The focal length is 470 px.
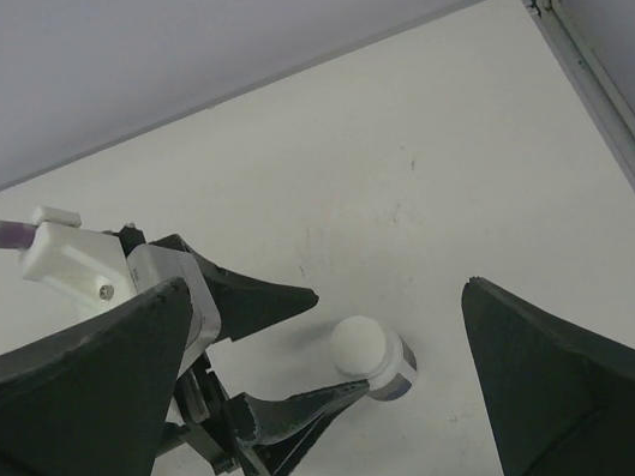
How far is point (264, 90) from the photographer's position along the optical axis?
0.604m

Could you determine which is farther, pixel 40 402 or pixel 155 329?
pixel 155 329

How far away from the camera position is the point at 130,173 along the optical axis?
0.629 metres

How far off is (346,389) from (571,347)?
0.669ft

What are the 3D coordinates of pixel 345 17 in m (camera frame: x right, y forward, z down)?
(0.034, 0.567, -0.271)

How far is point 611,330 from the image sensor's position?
323 millimetres

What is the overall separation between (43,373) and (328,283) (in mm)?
354

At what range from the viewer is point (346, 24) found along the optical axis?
22.62 inches

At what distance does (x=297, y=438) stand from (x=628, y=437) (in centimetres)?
22.0

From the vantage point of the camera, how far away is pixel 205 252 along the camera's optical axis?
508 millimetres

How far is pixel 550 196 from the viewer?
38.8 centimetres

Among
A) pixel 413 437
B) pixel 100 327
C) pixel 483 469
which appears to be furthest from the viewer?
pixel 413 437

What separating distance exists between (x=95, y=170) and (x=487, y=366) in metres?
0.661

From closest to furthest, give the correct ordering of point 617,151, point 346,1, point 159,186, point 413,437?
point 413,437, point 617,151, point 346,1, point 159,186

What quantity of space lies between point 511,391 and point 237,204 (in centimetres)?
44.3

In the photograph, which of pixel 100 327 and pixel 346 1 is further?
pixel 346 1

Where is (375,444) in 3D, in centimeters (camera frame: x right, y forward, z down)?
(4.3, 35.0, 15.5)

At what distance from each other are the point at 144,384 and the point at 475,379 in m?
0.286

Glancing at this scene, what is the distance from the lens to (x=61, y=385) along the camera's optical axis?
0.283 ft

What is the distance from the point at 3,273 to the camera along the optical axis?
0.632 metres

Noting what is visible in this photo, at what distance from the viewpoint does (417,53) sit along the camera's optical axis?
53.0cm

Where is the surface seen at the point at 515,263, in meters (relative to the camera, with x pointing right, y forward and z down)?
(0.160, 0.372, 0.020)

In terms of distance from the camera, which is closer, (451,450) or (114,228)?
(451,450)
